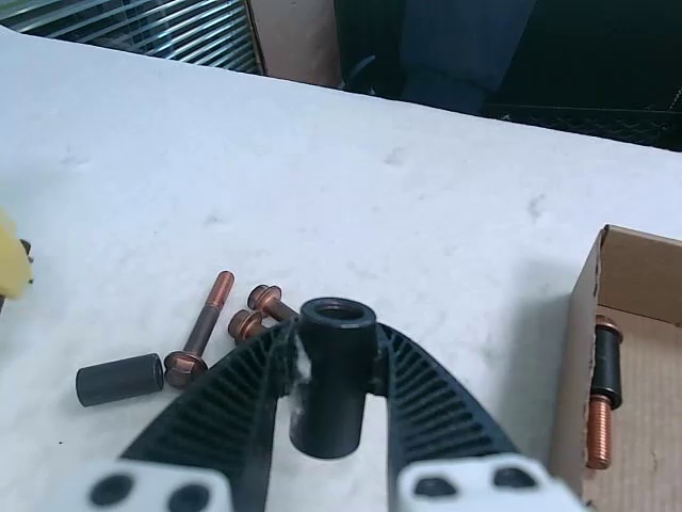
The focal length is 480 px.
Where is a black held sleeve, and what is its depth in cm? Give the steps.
Pixel: (333, 368)
Endpoints: (331, 458), (342, 299)
Size in the image = √((342 − 331)² + (458 − 299)²) = 159 px
Physical size ≈ 4.3 cm
Depth = focal length × physical size / size in the image = 480 × 4.3 / 159 = 13.0 cm
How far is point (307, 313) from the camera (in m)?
0.12
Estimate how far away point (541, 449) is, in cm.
20.6
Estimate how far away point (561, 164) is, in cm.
37.4
